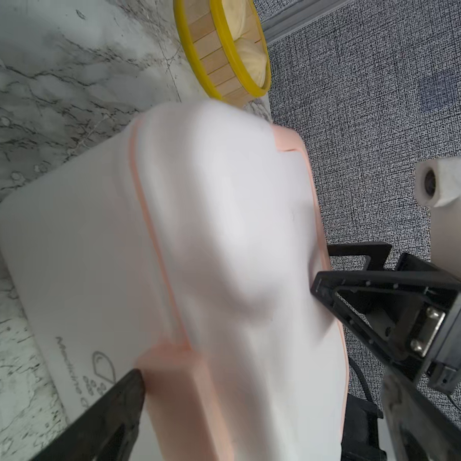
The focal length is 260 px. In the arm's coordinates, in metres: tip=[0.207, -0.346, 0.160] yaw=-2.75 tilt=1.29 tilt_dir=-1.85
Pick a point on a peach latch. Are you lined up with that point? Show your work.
Peach latch: at (172, 371)
Where the gripper would land if lowered straight down: (89, 371)
Gap right in the picture: about -0.020 m (as if seen from straight overhead; perspective puts the point's pixel right of the landing spot)
Gap up in the picture: about 0.004 m
Picture right, in the arm's axes = (cos(yaw), sin(yaw)) = (cos(-2.75), sin(-2.75)) = (-0.924, -0.382)
Picture up, in the arm's axes = (-sin(yaw), cos(yaw)) = (0.382, -0.924)
Move = gap right * picture right + gap up * picture up = -0.020 * (-0.924, -0.382) + 0.004 * (0.382, -0.924) = (0.020, 0.004) m
New position = tip + move = (0.207, -0.346) + (0.020, 0.004) = (0.227, -0.342) m
Distance to move = sqrt(0.020^2 + 0.004^2) = 0.02040 m
Lined up (within 0.02 m)? 0.02040 >= 0.02, so no
